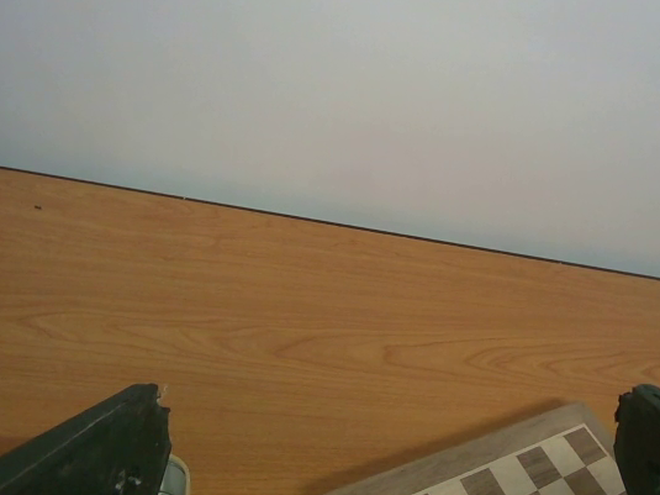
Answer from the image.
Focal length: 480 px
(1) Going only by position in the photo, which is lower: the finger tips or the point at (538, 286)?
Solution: The finger tips.
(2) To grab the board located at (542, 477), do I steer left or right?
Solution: Right.
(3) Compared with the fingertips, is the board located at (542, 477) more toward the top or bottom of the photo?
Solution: Bottom.
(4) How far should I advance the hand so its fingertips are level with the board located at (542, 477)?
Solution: 20.5 cm.
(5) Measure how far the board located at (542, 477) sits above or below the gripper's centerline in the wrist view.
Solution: Down by 26.8 cm.
